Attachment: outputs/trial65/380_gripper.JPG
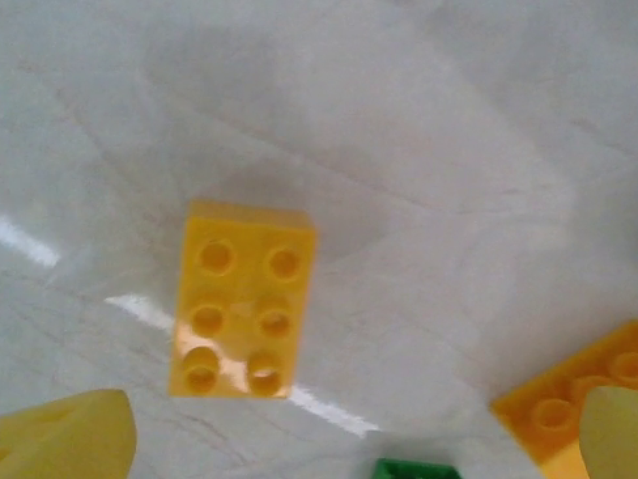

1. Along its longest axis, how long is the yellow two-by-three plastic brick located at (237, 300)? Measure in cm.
Approx. 4.9 centimeters.
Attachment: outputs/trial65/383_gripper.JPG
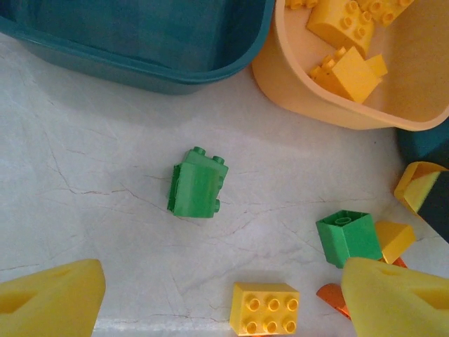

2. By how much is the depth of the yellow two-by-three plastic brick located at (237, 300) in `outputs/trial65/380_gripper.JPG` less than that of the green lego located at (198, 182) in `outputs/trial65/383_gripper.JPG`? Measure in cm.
4.0 centimeters.
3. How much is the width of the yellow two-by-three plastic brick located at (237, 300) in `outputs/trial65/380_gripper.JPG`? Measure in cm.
Approx. 3.1 centimeters.
